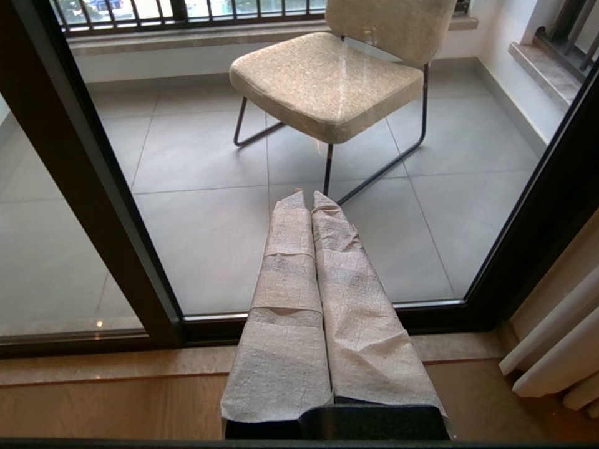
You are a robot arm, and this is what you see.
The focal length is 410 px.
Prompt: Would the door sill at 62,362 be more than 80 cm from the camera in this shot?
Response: Yes

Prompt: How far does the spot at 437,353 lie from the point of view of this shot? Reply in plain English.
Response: Relative to the camera, the spot at 437,353 sits at a depth of 122.6 cm.

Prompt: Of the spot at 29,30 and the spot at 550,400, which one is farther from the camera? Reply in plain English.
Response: Of the spot at 550,400 and the spot at 29,30, the camera is farther from the spot at 550,400.

